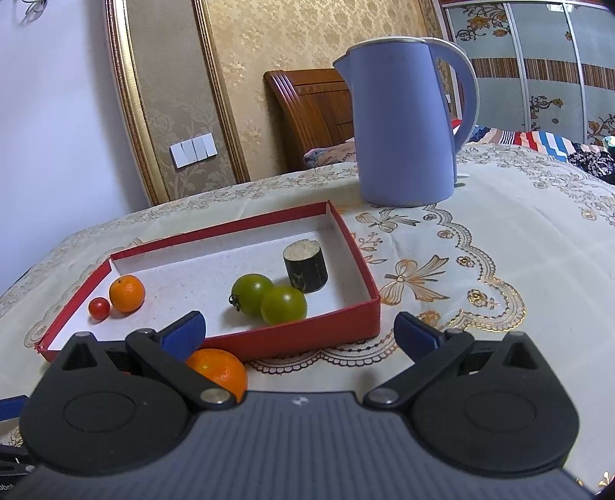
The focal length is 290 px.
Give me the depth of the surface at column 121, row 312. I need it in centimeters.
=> 26.3 cm
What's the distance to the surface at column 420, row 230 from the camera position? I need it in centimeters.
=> 29.8 cm
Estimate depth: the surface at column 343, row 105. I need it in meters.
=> 1.343 m
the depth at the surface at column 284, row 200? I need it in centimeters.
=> 48.3 cm
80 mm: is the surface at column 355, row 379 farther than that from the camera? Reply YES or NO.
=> YES
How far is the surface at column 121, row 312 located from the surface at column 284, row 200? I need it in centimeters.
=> 31.5 cm
